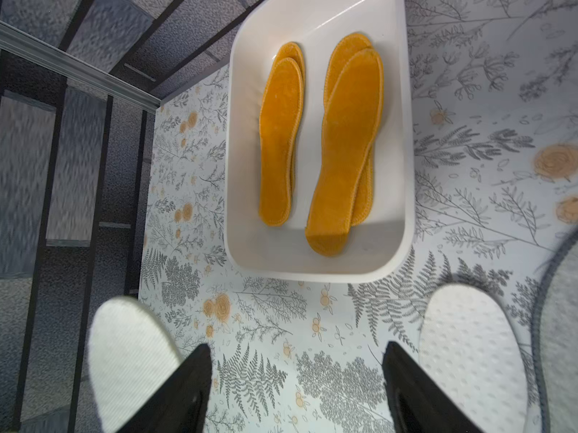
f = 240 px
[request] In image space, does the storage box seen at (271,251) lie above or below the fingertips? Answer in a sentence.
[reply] The storage box seen at (271,251) appears above the fingertips in the picture.
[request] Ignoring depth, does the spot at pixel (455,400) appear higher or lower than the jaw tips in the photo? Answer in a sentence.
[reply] In the photo, the spot at pixel (455,400) appears lower than the jaw tips.
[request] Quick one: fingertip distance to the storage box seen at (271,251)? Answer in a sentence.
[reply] The fingertips are 0.278 meters from the storage box seen at (271,251).
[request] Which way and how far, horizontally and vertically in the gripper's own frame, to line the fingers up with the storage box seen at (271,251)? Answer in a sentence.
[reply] In the gripper's frame, pointing the fingers straight at the storage box seen at (271,251) calls for a shift of 0.038 meters to the left and 0.120 meters down.
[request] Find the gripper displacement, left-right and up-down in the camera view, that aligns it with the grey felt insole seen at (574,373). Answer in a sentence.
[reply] Move 0.212 meters to the right and 0.093 meters down.
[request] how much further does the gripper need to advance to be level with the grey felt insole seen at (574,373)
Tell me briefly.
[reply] Looks like 0.055 meters.
